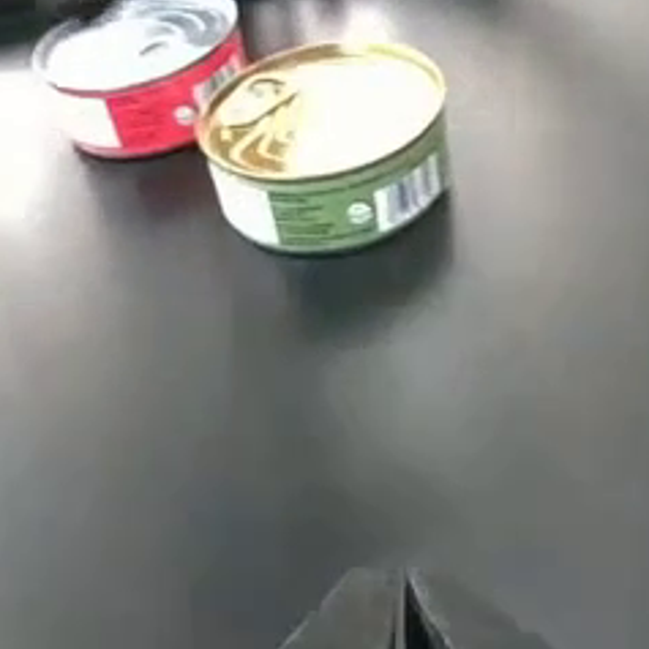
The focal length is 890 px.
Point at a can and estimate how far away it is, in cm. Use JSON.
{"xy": [134, 66], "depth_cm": 34.2}
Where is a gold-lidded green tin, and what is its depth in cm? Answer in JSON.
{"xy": [323, 129], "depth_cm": 29.4}
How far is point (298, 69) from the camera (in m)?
0.318
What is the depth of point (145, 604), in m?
0.225
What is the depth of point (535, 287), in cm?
27.1
